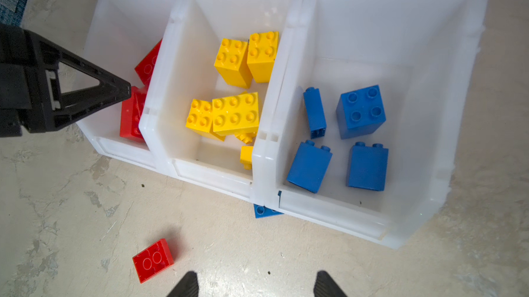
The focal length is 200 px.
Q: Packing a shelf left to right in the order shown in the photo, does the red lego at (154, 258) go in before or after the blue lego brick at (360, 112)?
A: before
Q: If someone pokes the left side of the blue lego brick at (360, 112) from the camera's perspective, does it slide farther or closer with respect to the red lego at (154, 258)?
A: farther
